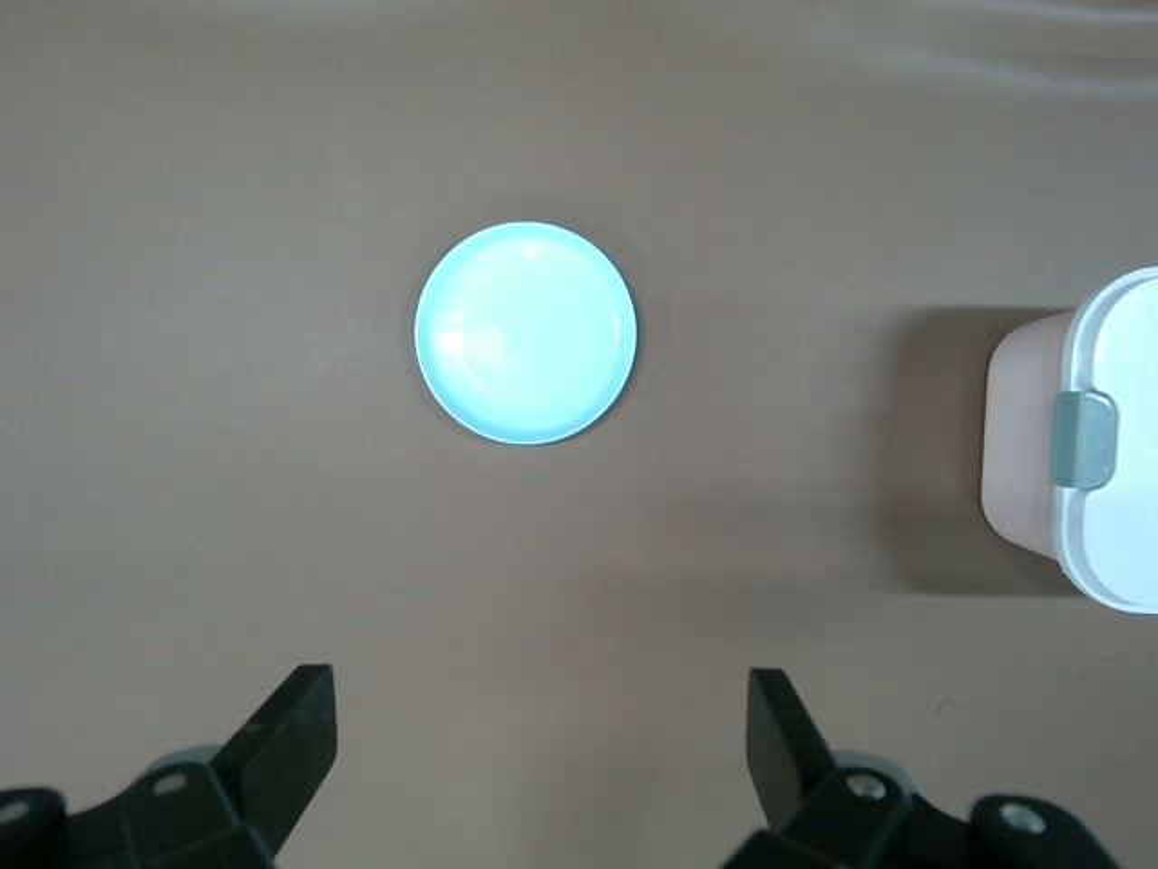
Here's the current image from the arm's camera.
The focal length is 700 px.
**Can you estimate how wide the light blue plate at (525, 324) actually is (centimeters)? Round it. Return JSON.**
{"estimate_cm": 19}

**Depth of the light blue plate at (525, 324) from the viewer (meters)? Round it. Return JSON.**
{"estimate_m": 0.60}

